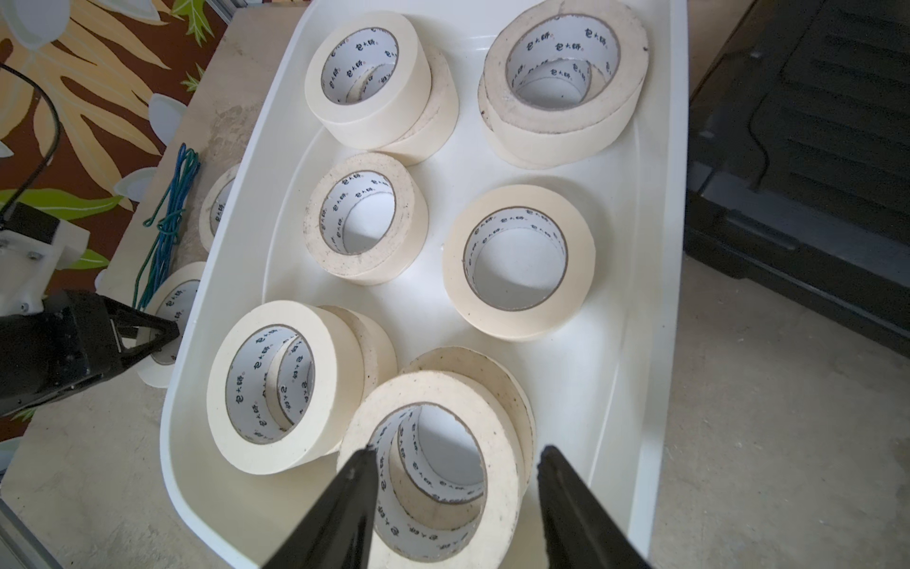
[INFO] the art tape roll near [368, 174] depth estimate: 31.4 cm
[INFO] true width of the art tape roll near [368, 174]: 11.5 cm
